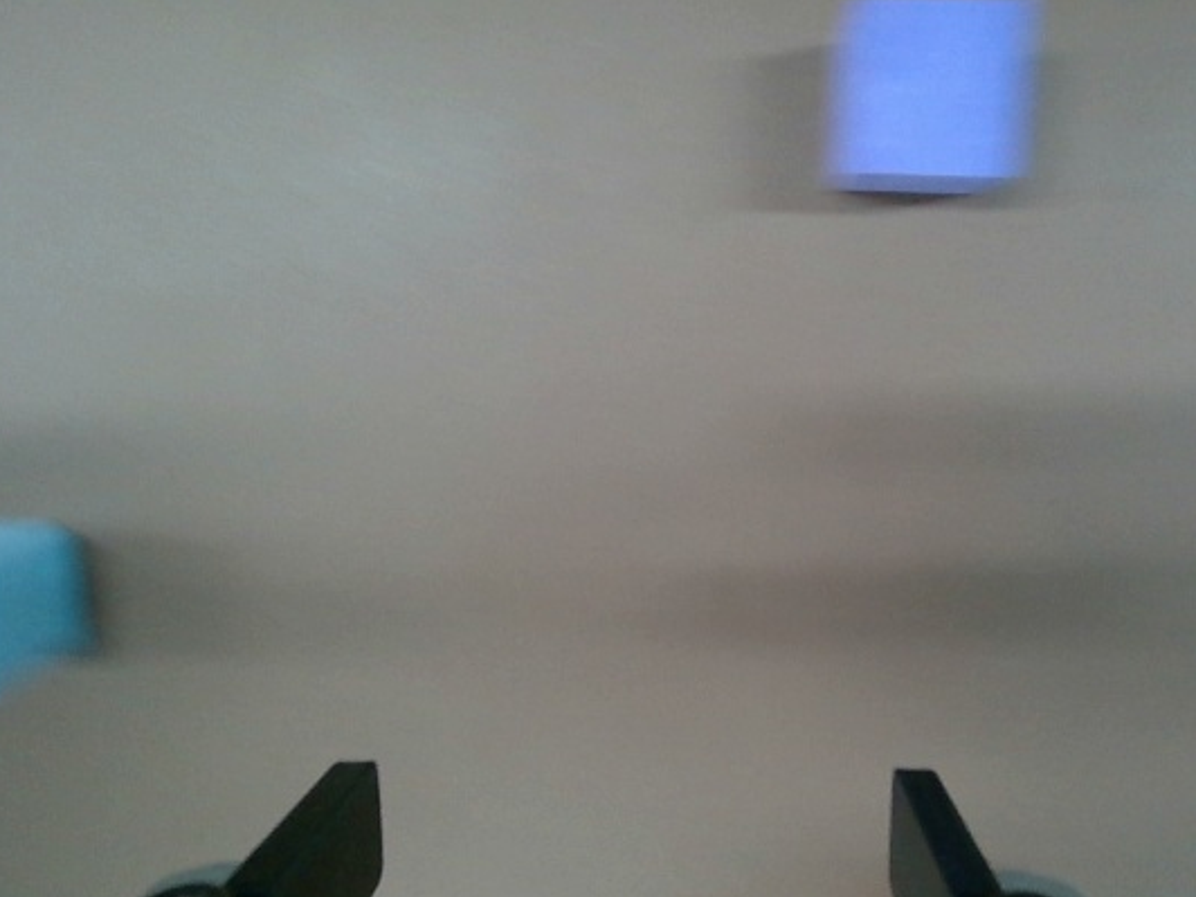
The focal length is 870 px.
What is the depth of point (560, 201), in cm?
38.0
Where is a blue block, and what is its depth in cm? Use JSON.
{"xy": [32, 590], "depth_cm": 40.9}
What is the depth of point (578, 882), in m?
0.454
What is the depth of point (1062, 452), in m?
0.391
